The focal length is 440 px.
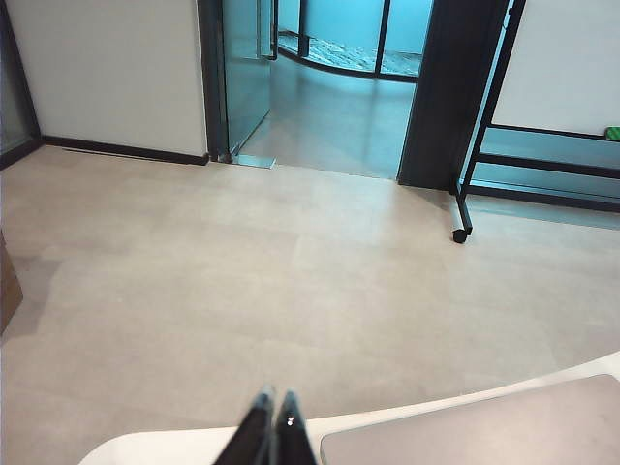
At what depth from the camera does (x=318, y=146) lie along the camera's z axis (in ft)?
9.067

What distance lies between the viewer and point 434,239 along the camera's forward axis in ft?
6.374

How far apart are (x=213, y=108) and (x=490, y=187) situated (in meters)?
1.506

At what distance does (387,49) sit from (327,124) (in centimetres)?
105.4

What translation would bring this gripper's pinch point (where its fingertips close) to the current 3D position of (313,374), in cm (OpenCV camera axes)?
(-0.5, 37.3, 119.2)

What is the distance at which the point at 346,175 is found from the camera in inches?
95.85

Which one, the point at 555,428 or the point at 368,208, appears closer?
the point at 555,428

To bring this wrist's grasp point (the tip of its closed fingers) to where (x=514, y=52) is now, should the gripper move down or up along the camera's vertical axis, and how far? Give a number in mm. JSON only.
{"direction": "up", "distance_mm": 743}

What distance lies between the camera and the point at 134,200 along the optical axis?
80.52 inches

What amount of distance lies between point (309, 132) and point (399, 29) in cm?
131.2

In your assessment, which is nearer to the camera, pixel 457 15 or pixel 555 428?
pixel 555 428

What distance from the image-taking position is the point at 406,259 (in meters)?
1.805

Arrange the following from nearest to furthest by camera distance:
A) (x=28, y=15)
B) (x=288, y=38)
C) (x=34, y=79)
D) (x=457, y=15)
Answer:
1. (x=457, y=15)
2. (x=28, y=15)
3. (x=34, y=79)
4. (x=288, y=38)

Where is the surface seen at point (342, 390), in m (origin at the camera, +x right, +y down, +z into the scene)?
(0.068, 0.445, 1.248)

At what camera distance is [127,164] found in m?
2.356

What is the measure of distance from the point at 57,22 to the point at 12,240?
1.116 meters

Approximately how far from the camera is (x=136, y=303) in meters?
1.480

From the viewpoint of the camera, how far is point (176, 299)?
150.7 cm

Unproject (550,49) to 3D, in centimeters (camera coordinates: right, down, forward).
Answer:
(89.3, -70.7, 169.7)

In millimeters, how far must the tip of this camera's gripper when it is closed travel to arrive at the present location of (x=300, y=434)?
15

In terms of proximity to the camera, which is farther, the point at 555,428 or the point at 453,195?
the point at 453,195

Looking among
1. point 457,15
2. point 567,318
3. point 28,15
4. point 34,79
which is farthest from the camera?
point 34,79

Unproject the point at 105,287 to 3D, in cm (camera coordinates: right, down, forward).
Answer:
(-74.0, 18.6, 153.4)

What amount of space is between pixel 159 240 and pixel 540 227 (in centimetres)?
173.0

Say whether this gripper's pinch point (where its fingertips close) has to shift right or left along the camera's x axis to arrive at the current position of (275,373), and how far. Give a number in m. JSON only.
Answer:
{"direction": "left", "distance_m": 0.115}

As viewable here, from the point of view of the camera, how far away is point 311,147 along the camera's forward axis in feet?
8.988

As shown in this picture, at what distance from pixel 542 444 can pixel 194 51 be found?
2155 millimetres
